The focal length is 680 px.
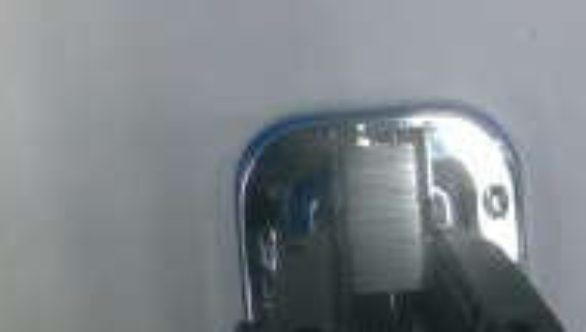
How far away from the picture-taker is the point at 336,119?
0.141m

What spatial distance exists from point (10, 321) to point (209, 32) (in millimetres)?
77

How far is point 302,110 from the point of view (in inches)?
5.73

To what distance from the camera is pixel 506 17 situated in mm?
142

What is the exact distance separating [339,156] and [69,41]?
0.271 ft

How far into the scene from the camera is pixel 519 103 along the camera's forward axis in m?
0.141

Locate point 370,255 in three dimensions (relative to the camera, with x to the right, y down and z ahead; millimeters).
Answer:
(11, 13, 93)

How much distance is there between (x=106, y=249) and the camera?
14.8 cm

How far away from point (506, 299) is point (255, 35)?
89 mm

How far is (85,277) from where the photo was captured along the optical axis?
148 millimetres

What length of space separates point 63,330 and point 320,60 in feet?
0.266

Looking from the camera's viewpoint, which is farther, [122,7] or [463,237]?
[122,7]

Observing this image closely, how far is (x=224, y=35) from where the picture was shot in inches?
5.85

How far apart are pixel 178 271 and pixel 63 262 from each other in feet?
0.084

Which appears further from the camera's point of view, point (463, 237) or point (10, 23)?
point (10, 23)

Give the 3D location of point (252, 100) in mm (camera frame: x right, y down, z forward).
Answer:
(-8, -13, 147)

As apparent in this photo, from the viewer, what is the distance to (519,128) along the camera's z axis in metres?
0.140

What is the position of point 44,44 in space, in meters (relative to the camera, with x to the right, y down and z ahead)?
(-0.054, -0.026, 0.153)

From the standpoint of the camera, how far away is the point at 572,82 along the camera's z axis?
0.140 meters

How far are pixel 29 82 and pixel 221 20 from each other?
4.4 cm
